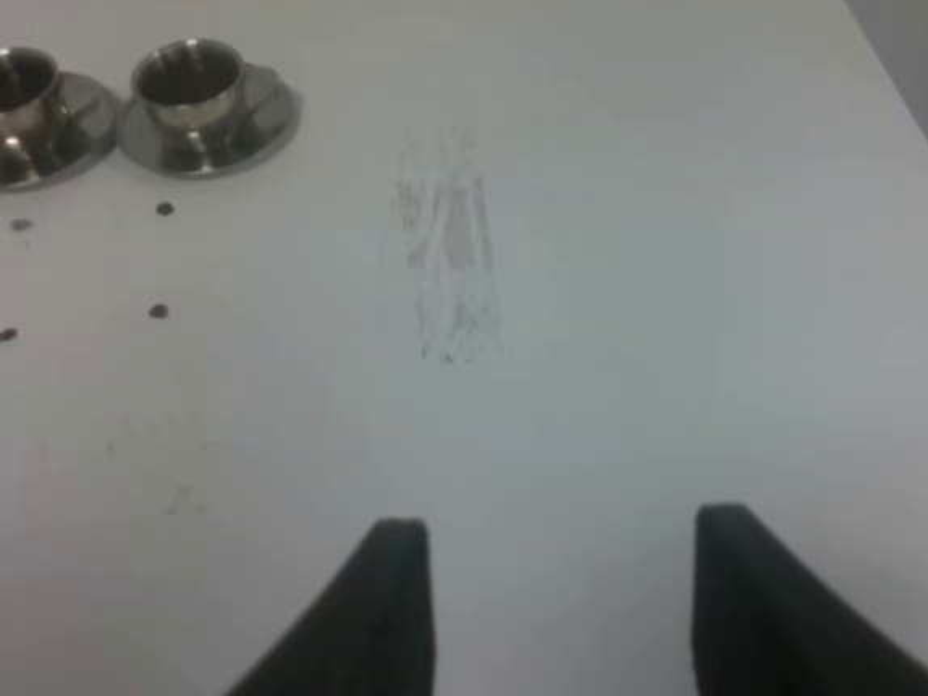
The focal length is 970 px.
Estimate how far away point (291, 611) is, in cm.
36.3
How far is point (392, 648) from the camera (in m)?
0.09
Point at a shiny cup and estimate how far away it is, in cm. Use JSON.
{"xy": [188, 81], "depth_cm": 53.3}
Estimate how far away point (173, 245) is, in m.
0.49
